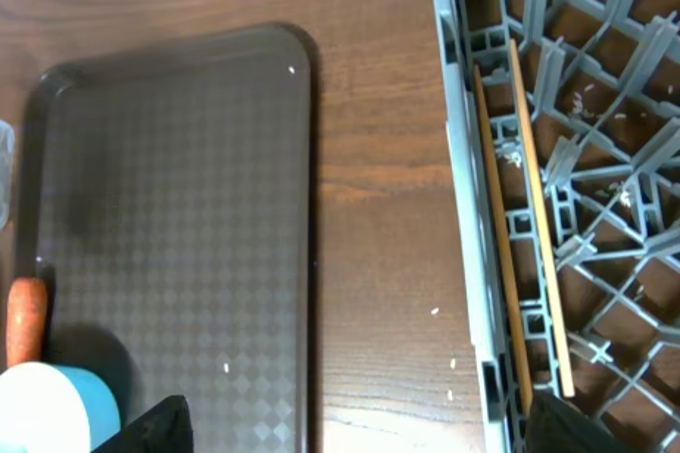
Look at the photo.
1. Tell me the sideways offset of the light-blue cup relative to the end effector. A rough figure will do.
left 0.28 m
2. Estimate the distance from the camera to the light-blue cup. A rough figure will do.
~0.41 m
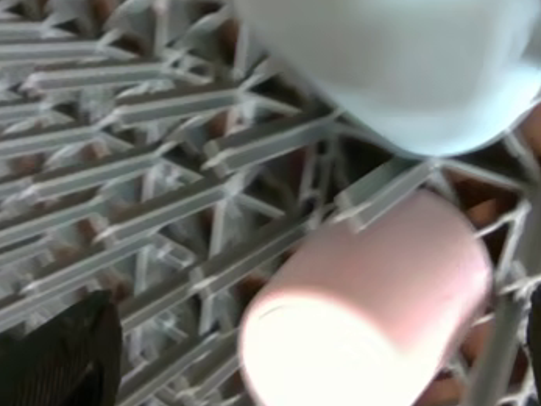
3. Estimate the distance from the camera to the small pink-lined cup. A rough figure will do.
~0.15 m
